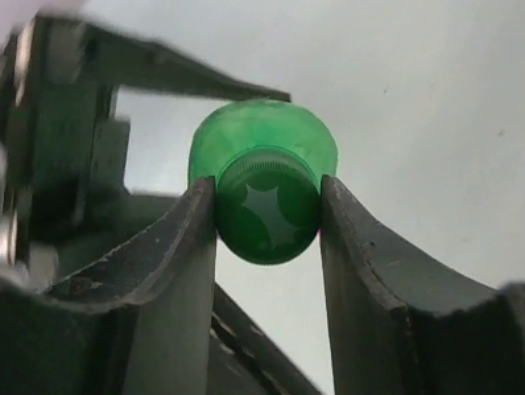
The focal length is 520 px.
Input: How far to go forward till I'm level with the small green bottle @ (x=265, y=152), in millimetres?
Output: 12 millimeters.
